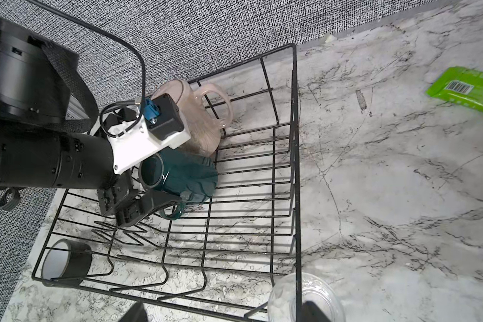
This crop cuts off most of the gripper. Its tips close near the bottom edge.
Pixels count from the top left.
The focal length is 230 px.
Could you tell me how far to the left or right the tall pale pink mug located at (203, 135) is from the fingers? Left: 3.6 cm
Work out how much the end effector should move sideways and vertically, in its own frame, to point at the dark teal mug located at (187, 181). Left: 5.5 cm, down: 5.2 cm
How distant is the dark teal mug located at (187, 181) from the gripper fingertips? 25.0 cm
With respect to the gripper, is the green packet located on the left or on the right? Right
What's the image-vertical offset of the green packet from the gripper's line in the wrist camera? Up: 6.3 cm
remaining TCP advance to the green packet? 25.3 cm
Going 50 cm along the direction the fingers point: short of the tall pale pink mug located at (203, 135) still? No
